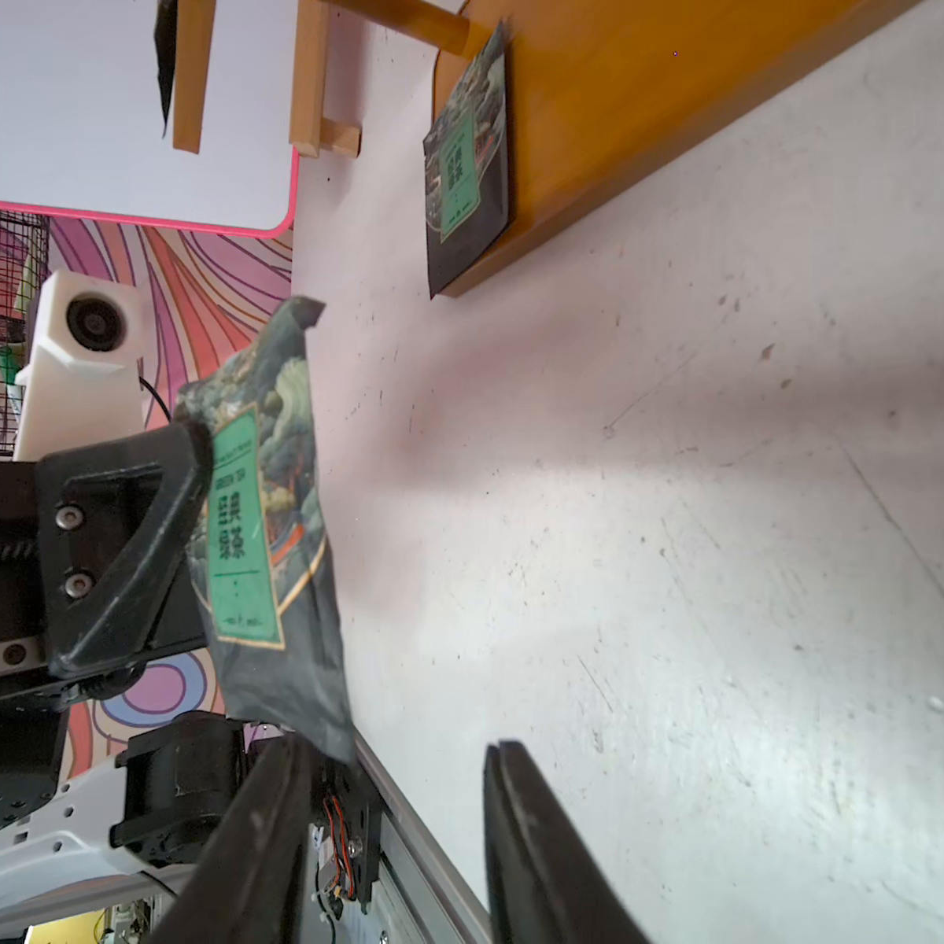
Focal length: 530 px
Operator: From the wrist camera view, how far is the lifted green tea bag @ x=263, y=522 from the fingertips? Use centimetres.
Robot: 5.7 cm away.
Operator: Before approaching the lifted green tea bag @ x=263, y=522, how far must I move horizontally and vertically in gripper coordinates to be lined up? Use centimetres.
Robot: Move 3.3 cm left and 2.5 cm up.
